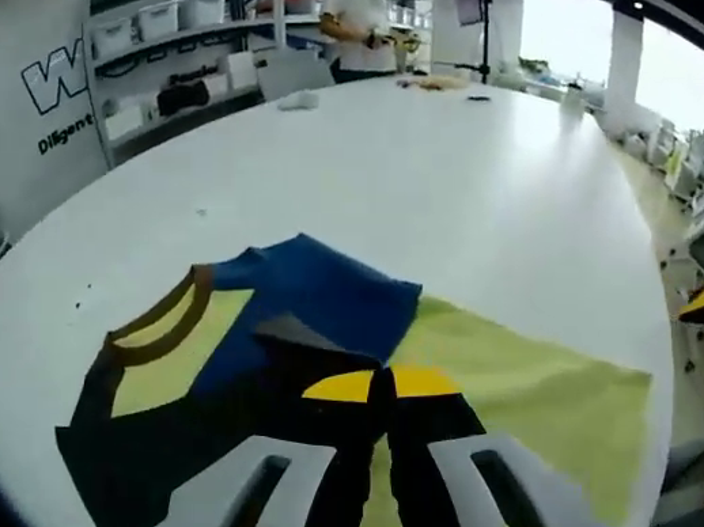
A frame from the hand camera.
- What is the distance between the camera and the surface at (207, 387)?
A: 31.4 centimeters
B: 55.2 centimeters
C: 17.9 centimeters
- C: 17.9 centimeters
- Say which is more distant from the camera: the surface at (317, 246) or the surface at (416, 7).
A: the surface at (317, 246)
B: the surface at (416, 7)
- B: the surface at (416, 7)
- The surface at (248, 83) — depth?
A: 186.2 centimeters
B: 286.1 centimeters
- A: 186.2 centimeters
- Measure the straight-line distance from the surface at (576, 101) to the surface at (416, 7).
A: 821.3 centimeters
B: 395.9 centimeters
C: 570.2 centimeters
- B: 395.9 centimeters
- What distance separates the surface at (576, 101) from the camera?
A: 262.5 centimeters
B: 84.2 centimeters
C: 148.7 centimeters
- B: 84.2 centimeters
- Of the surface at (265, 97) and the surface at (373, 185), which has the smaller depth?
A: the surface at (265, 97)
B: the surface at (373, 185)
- B: the surface at (373, 185)
